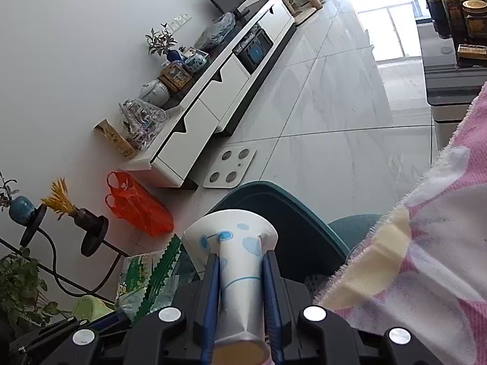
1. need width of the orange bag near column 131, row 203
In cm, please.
roughly 18.5cm
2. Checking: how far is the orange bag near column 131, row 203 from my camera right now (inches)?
roughly 51.1in
